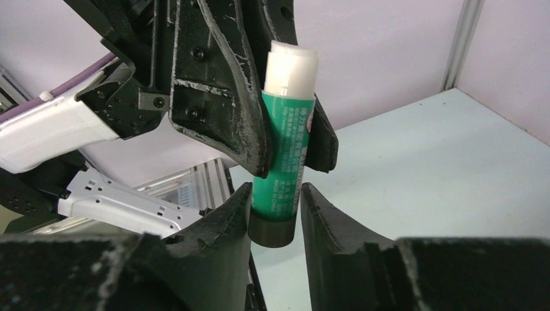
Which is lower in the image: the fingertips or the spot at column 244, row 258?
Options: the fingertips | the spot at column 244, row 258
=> the spot at column 244, row 258
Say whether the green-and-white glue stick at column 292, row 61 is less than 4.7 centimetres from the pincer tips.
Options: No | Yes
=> No
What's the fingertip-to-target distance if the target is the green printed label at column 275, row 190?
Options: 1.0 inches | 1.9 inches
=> 1.9 inches
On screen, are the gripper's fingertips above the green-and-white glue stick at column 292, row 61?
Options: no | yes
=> no
